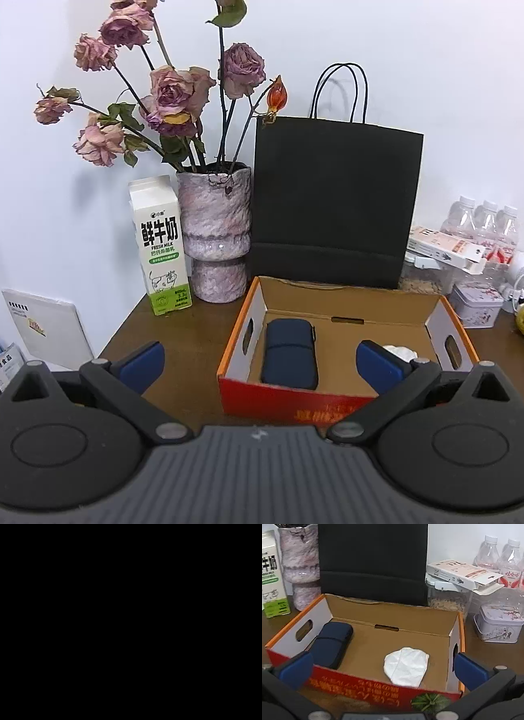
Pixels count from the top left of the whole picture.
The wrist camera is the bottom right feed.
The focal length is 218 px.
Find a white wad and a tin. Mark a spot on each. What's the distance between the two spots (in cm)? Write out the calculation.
White wad: at (406, 665), depth ≈ 38.4 cm
Tin: at (499, 627), depth ≈ 43.5 cm
Offset in the image plane ≈ 22.4 cm
Depth offset = 43.5 − 38.4 = 5.1 cm
Distance = √(offset in the image plane² + depth offset²) = √(22.4² + 5.1²) = 23.0 cm
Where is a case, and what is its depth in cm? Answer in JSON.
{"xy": [334, 643], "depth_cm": 41.1}
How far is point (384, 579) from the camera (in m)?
0.47
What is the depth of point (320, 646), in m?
0.40
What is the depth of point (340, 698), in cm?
32.9
